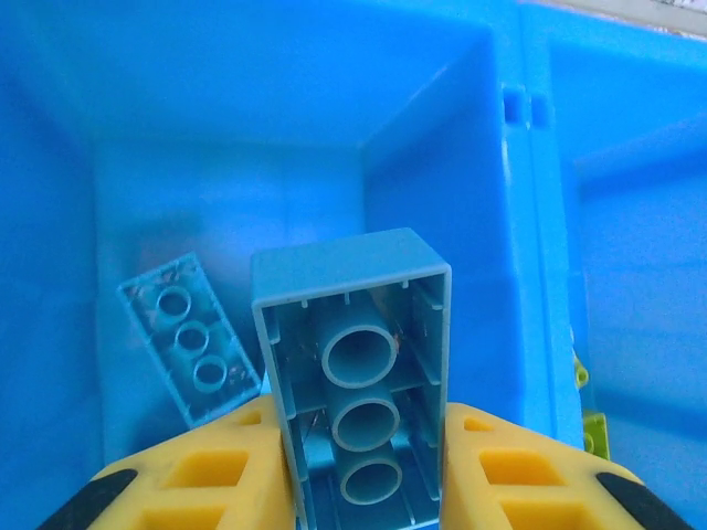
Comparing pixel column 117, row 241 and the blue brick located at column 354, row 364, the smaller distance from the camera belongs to the blue brick located at column 354, row 364.
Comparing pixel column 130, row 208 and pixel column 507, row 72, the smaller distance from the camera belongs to pixel column 507, row 72.
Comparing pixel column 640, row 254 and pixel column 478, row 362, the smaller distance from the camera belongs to pixel column 478, row 362.
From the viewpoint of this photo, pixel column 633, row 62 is 156 millimeters away.
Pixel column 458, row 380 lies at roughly 150 millimeters from the camera.
